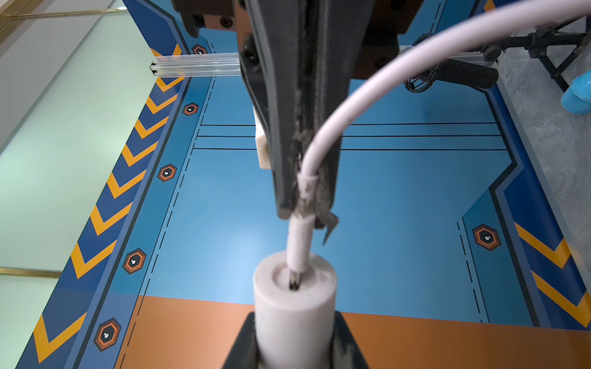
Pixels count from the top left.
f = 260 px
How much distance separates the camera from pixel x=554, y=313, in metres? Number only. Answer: 0.415
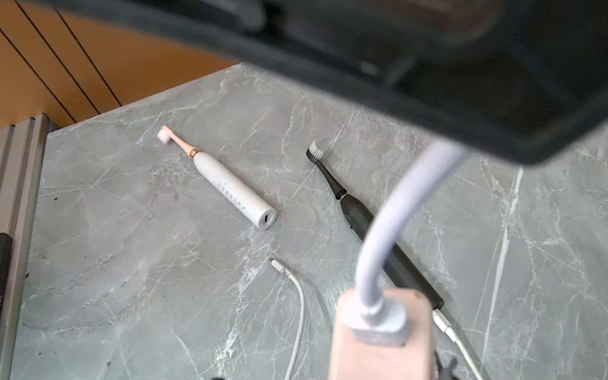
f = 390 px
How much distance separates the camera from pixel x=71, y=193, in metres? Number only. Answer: 0.508
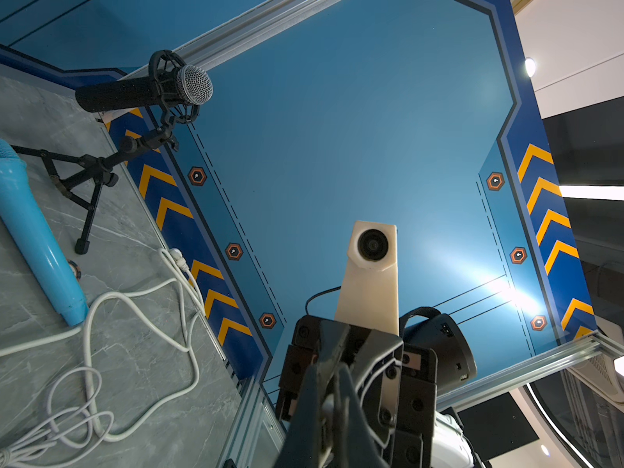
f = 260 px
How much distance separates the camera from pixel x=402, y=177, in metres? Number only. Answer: 0.630
